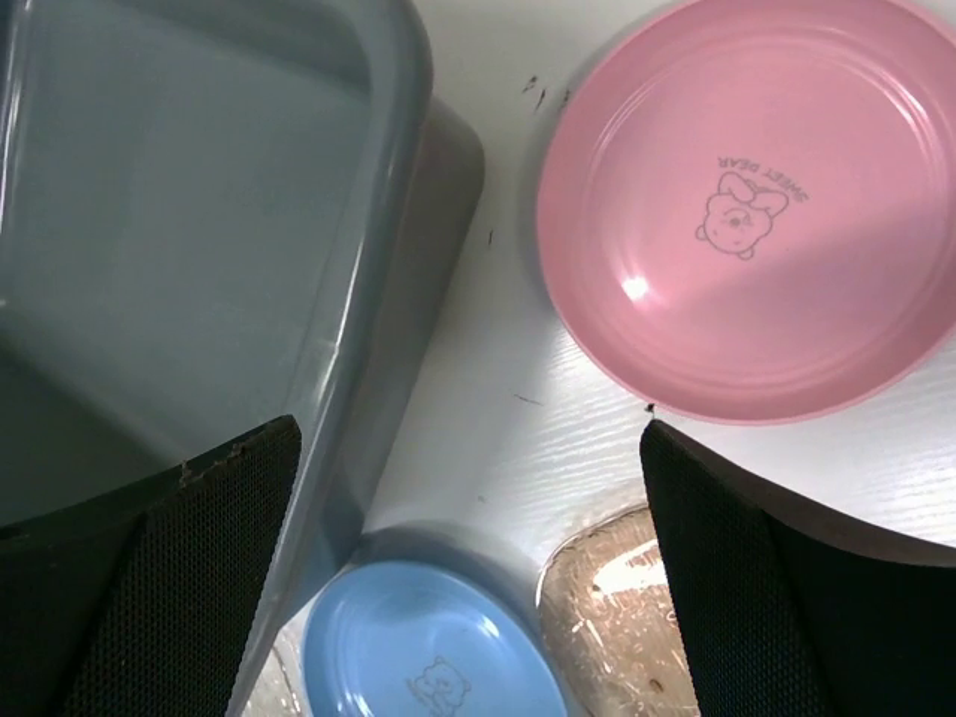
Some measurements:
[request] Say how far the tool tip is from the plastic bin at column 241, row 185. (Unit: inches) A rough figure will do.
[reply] 13 in
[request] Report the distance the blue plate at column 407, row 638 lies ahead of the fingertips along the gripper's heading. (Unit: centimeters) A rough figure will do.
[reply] 3 cm
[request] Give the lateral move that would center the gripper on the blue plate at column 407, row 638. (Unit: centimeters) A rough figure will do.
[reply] 5 cm to the left
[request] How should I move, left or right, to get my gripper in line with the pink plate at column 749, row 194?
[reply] right
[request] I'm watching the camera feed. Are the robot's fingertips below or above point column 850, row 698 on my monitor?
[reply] above
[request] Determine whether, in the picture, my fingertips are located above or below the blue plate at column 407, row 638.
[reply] above
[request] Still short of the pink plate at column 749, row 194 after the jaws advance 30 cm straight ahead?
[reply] no
